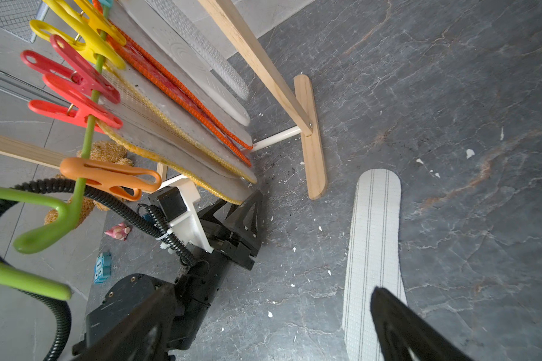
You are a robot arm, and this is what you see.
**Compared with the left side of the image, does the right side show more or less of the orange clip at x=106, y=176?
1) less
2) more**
1)

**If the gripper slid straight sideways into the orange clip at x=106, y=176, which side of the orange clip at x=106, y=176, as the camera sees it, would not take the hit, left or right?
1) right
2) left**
2)

